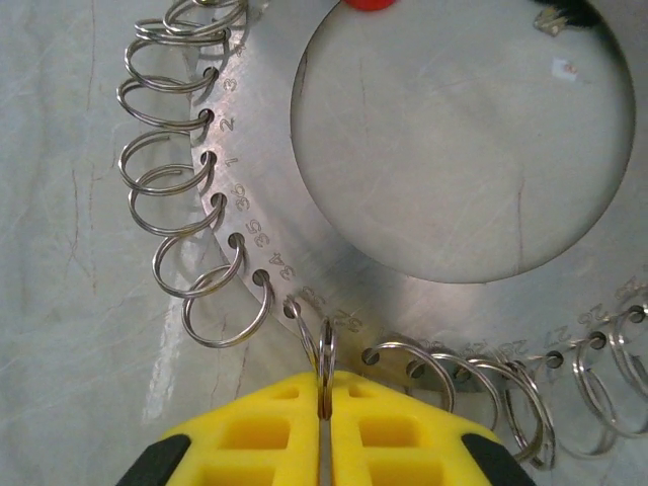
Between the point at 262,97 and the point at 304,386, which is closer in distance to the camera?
the point at 304,386

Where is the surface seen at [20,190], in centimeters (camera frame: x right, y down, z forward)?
(-8.5, -1.5, 11.2)

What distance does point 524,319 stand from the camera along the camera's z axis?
0.100 metres

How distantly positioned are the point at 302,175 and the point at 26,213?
0.257ft

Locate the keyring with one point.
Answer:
(268, 296)

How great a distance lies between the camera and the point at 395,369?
0.327 feet

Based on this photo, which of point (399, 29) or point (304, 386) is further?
point (399, 29)

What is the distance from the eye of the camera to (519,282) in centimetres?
10.1

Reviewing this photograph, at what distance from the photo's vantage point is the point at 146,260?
0.108 m

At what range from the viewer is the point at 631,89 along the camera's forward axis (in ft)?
0.339

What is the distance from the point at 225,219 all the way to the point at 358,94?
4.9 centimetres

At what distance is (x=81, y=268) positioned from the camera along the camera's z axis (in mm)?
109

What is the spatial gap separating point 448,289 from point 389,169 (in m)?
0.035

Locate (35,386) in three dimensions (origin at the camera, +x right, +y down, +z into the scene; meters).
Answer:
(-0.077, 0.039, 0.107)

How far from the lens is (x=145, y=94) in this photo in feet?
0.366

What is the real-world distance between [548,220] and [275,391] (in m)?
0.080

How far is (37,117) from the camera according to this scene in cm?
11.3
